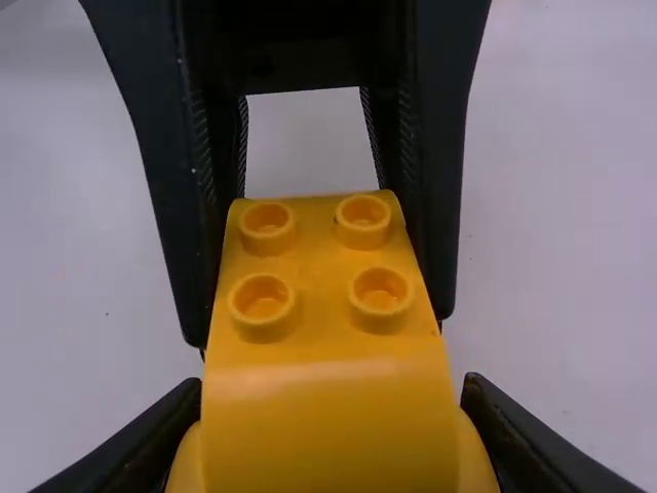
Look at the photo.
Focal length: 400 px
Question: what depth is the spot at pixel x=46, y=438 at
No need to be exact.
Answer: 4 in, roughly.

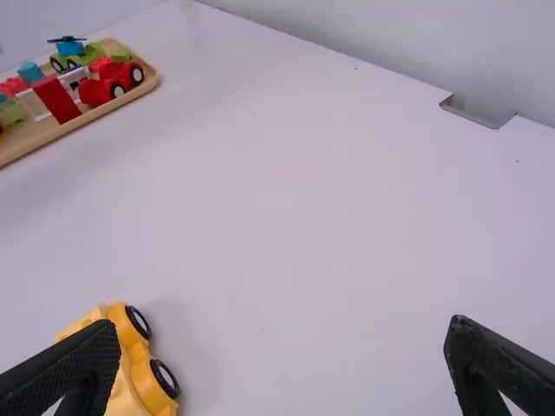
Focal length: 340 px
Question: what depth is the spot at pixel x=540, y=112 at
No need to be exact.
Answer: 13 in, roughly.

